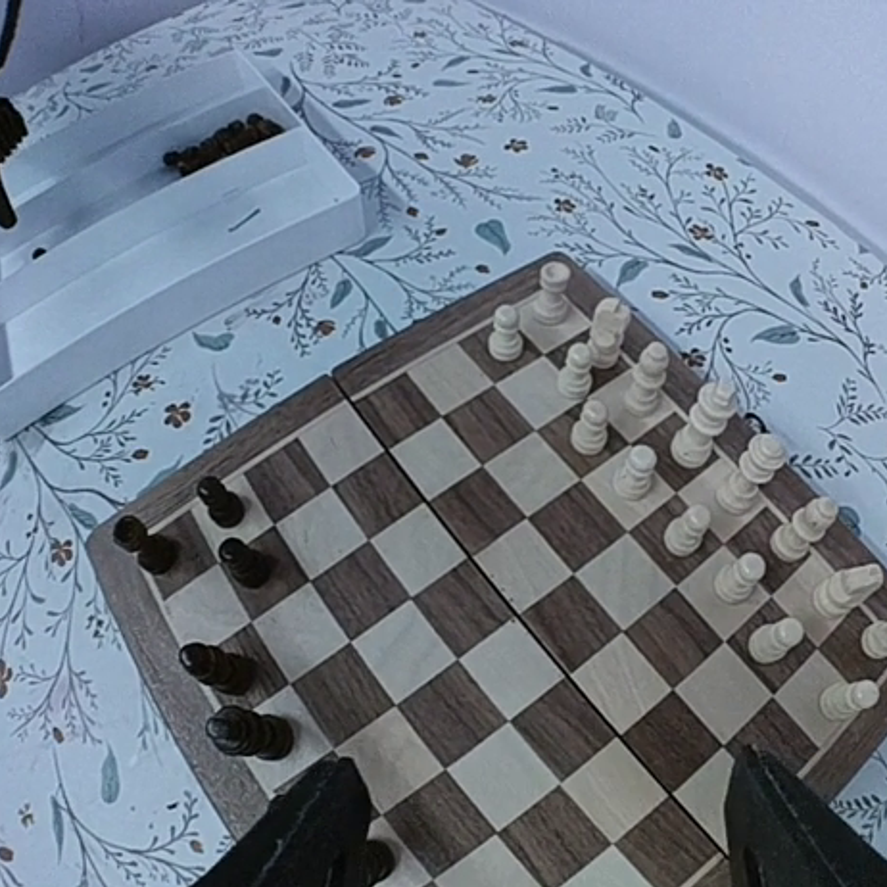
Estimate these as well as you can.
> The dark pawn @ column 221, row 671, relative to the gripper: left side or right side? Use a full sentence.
To grasp the dark pawn @ column 221, row 671, the jaws have to slide left.
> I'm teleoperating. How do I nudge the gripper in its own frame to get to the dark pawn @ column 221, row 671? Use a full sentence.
Using the gripper's own axes, the move from the fingertips to the dark pawn @ column 221, row 671 is 11.2 cm left, 7.0 cm down and 9.3 cm forward.
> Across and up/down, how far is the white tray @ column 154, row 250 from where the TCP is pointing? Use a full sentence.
Centering the claw on the white tray means moving it 24.9 cm left and 5.4 cm up.
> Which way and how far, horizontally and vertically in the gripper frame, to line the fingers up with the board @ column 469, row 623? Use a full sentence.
Aligning the claw with the board @ column 469, row 623 in the end effector's frame takes 2.6 cm left and 7.6 cm down.
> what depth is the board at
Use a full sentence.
The estimated depth of the board from the camera is 24.7 cm.
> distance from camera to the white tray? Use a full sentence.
The distance between the lens and the white tray is 36.5 cm.
